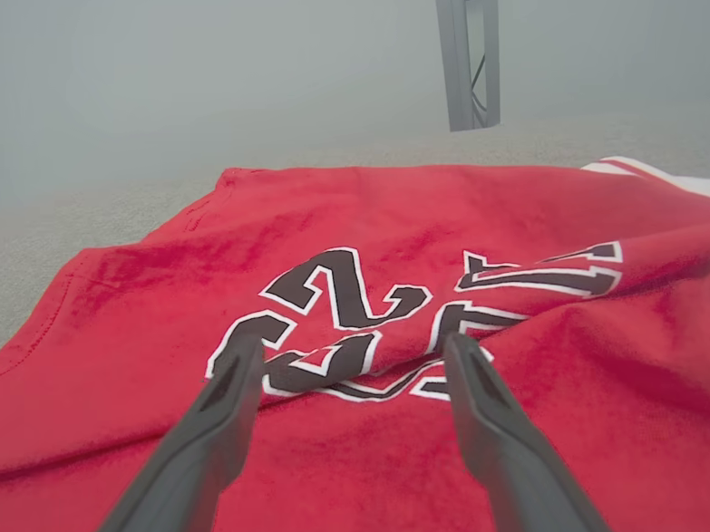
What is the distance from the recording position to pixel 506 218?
22.2 centimetres

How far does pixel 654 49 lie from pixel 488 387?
2.041 feet

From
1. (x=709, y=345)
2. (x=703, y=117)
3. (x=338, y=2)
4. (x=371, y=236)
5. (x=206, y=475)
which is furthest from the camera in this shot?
(x=338, y=2)

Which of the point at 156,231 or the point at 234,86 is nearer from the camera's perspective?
the point at 156,231

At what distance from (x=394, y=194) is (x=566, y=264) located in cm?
12.9

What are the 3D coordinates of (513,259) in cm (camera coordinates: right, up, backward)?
(7.1, 0.3, -20.2)

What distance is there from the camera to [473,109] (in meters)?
0.624

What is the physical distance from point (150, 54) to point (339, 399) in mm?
658

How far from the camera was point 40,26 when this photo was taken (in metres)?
0.630

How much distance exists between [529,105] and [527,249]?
1.577 ft

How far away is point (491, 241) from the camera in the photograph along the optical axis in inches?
8.61

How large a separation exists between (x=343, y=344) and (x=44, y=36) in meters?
0.748

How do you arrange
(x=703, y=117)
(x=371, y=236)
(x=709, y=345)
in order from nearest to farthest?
(x=709, y=345)
(x=371, y=236)
(x=703, y=117)

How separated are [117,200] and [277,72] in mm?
312

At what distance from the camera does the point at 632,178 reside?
18.2 centimetres

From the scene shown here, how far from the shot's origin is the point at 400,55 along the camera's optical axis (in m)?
0.588

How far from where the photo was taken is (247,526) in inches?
5.51

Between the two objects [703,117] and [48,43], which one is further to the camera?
[48,43]

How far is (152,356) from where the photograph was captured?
21.4 centimetres

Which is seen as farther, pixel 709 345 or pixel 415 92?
pixel 415 92

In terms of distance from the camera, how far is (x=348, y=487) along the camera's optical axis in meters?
0.140

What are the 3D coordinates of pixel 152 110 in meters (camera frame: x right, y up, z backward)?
(-0.314, 0.242, -0.690)

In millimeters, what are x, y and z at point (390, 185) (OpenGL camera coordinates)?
(22, 50, -279)
